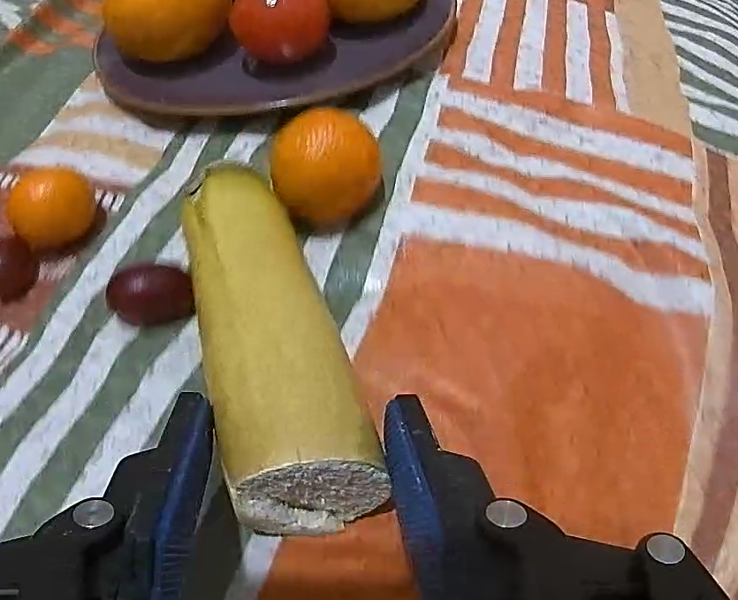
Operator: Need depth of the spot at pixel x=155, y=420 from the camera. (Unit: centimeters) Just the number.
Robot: 13.6
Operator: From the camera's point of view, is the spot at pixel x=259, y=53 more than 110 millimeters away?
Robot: Yes.
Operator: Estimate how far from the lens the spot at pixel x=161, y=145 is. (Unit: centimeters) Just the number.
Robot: 21.6
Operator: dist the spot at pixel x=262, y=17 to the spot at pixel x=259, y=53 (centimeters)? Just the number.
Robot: 1.8
